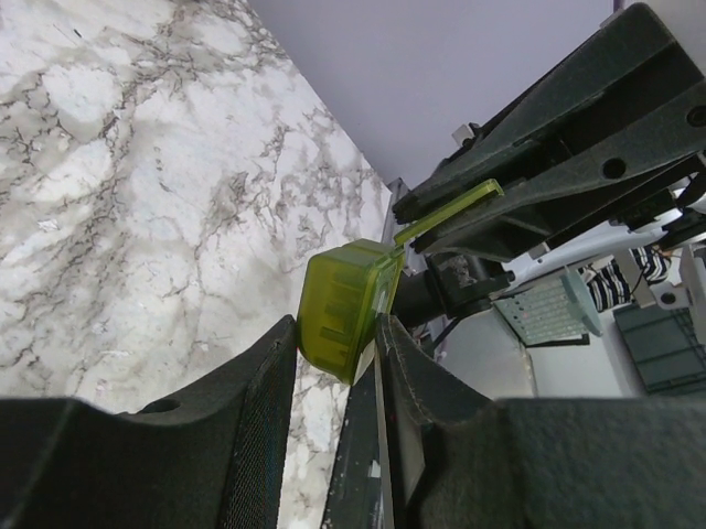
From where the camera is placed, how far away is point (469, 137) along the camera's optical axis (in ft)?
0.725

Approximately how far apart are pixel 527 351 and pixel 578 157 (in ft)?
3.246

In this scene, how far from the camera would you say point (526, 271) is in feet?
1.583

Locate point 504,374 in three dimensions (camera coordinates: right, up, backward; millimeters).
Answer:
(286, -201, -836)

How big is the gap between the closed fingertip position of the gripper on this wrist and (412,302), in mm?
389

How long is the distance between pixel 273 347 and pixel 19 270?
0.203 metres

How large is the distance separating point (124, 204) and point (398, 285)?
337 millimetres

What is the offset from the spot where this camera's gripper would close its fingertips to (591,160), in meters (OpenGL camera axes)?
(0.095, 0.060, -0.011)

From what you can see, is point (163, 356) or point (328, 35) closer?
point (163, 356)

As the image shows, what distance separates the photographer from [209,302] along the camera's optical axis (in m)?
0.327

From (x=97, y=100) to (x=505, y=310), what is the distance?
890mm

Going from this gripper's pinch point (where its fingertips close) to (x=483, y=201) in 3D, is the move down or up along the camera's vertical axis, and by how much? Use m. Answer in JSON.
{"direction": "up", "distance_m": 0.044}

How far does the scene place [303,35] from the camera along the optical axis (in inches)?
25.72

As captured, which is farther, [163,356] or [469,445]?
[163,356]

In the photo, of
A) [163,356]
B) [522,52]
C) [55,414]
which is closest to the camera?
[55,414]

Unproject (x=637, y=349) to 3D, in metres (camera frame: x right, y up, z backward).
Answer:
(1.496, -0.425, -2.289)

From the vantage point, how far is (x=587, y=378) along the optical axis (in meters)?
2.328

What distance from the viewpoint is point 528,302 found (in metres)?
0.965

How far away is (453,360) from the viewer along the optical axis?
2.168 feet

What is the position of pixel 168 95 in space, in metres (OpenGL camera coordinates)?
(-0.170, 0.158, -0.387)

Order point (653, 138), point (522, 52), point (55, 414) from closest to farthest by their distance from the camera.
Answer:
point (55, 414) → point (653, 138) → point (522, 52)

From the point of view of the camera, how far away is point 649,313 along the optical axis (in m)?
2.345

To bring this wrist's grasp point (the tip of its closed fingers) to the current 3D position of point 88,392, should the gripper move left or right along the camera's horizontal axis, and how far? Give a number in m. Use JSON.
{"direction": "left", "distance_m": 0.139}

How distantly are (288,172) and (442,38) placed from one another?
13.18 inches

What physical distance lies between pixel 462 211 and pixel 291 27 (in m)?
0.614

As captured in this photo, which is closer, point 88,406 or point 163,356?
point 88,406

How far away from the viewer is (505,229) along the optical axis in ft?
0.664
